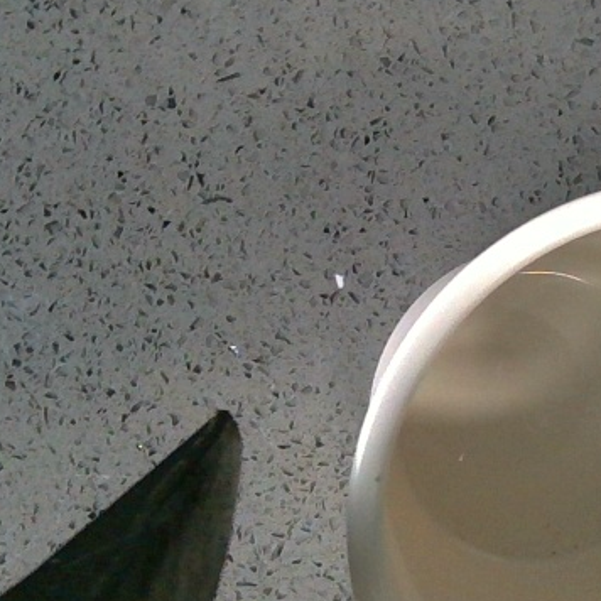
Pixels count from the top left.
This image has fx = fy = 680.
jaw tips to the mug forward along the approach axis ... 36 millimetres
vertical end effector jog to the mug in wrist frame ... down by 72 millimetres
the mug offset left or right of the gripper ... right by 24 millimetres
